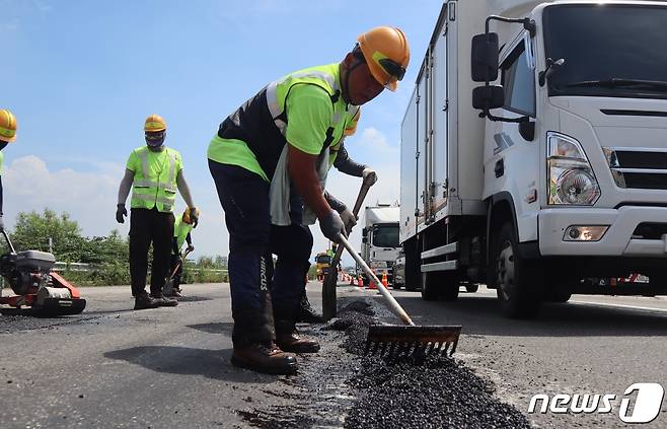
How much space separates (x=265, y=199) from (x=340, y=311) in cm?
324

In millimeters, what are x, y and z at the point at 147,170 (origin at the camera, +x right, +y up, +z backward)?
(-2141, 502, -7133)

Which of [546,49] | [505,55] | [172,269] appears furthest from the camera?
[172,269]

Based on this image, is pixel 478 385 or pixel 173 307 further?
pixel 173 307

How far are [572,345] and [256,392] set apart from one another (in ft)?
8.11

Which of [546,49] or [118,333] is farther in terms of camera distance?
[546,49]

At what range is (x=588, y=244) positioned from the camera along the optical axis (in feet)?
16.1

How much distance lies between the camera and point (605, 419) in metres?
2.30

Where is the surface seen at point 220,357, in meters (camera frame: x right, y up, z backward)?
(-0.62, -0.79, -3.42)

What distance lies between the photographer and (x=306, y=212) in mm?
3785

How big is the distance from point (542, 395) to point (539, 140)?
10.2ft

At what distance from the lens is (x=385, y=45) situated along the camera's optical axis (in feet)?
10.5

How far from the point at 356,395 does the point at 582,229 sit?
3.09m

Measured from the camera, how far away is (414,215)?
11000mm

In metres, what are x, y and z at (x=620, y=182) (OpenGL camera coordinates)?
(2.29, 0.26, -4.95)

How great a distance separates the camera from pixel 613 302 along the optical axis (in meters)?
10.2

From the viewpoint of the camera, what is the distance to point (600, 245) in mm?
4898

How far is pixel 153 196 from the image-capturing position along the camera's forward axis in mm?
7125

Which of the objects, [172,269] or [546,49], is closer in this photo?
[546,49]

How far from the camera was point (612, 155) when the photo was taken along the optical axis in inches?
196

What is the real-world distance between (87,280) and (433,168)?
1051cm

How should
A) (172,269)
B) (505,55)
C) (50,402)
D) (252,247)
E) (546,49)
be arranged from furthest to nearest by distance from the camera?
(172,269), (505,55), (546,49), (252,247), (50,402)

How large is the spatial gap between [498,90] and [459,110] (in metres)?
1.55
